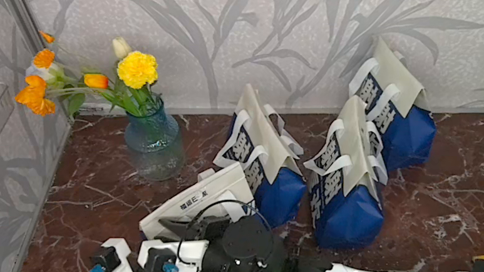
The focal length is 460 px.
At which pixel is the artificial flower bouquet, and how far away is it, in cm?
(47, 81), 92.9 cm
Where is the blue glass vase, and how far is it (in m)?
(154, 146), 1.010 m
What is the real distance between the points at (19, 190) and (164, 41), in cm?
47.9
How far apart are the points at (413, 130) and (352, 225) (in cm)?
27.6
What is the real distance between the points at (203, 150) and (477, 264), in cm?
77.6
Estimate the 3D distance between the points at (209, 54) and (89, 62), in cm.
29.9
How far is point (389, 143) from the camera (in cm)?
101.4
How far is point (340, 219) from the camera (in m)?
0.898
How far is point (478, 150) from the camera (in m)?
1.153
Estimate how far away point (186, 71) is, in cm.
118.2
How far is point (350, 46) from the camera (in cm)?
112.9
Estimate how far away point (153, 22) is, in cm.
106.9
